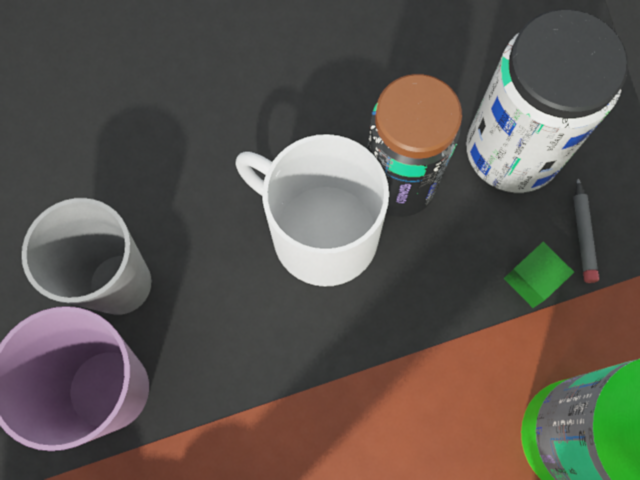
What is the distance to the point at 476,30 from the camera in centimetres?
65.0

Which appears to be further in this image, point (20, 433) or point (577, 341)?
point (577, 341)

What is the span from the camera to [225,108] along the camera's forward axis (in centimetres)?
63.0

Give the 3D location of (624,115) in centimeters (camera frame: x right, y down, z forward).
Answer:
(26.7, -10.9, 62.5)

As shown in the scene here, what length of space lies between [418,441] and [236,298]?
0.600ft

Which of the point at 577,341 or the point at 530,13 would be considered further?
the point at 530,13

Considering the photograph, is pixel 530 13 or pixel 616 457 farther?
pixel 530 13

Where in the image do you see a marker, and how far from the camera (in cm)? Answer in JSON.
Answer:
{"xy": [585, 235], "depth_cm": 58.4}

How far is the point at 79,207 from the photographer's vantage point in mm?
501

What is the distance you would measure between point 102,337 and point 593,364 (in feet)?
1.245

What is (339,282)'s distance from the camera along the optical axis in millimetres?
580

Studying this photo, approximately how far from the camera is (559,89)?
464 millimetres

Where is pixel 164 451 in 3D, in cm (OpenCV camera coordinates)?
(-12.0, 16.3, 54.9)

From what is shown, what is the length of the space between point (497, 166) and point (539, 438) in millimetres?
209

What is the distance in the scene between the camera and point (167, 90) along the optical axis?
0.636m

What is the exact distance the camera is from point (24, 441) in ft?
1.469

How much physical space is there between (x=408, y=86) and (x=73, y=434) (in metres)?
0.335

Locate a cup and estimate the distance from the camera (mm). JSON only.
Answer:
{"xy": [86, 258], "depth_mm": 565}

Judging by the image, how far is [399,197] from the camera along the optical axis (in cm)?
55.0
